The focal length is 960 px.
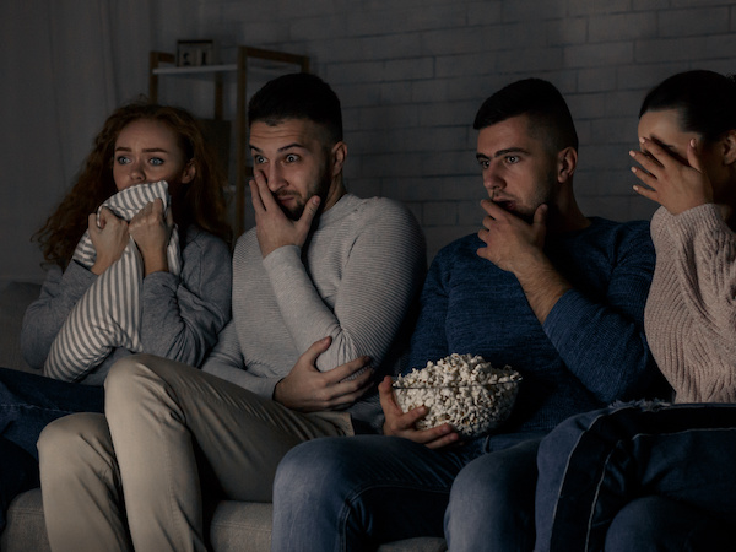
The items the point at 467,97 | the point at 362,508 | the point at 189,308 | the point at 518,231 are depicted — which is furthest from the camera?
the point at 467,97

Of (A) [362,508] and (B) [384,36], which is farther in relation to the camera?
(B) [384,36]

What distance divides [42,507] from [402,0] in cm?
288

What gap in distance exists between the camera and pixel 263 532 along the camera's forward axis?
184 centimetres

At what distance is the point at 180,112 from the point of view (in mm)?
2621

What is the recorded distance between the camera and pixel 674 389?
188 cm

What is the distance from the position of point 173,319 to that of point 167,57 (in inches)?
98.1

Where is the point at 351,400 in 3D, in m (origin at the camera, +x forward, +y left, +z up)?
(2.07, 0.04, -0.27)

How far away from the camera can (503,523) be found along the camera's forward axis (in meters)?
1.49

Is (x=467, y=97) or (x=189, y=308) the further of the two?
(x=467, y=97)

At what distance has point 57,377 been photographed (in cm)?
239

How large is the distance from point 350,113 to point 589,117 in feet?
3.58

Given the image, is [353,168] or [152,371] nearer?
[152,371]

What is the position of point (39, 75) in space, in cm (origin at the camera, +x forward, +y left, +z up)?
(411, 141, 86)

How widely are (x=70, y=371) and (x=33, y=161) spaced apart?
6.60 feet

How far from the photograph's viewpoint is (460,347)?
203 centimetres

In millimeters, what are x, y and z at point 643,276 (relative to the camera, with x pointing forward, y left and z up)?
(1929, -557, -1)

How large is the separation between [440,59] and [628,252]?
231cm

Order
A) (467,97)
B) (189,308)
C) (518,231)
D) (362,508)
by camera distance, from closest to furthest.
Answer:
(362,508) < (518,231) < (189,308) < (467,97)

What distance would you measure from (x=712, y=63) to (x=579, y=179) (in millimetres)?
661

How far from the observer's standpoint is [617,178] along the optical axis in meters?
3.78

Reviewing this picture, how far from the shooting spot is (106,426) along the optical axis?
1957mm

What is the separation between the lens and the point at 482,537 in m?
1.49
